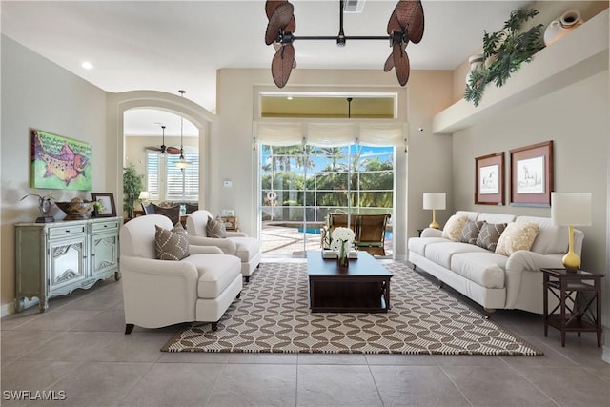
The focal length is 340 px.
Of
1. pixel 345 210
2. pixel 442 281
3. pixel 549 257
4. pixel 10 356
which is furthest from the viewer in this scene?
pixel 345 210

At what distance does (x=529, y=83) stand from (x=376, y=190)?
3.59 meters

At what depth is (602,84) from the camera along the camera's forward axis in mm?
3381

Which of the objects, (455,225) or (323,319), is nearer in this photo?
(323,319)

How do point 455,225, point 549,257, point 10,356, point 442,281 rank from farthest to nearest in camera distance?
point 455,225, point 442,281, point 549,257, point 10,356

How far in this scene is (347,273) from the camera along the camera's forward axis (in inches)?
144

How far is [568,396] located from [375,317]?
1642mm

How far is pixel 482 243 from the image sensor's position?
4516 millimetres

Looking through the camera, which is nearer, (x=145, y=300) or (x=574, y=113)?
(x=145, y=300)

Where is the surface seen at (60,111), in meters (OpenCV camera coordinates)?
(-3.11, -1.17, 4.34)

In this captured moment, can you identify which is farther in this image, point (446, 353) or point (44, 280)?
point (44, 280)

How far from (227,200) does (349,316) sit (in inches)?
154

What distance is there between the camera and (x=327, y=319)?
340 centimetres

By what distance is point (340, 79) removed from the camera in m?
6.67

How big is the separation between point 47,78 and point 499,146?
243 inches

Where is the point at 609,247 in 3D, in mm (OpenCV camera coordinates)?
(2328, 335, 2609)

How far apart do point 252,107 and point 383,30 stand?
2822 mm

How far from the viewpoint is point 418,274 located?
5.44 meters

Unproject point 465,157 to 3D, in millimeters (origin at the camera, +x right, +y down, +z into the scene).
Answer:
(2952, -841, 6273)

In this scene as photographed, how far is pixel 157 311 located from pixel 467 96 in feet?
16.2

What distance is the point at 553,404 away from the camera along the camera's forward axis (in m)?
2.02

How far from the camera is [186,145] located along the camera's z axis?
11.6 metres

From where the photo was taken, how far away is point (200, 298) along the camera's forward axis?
3.02 m
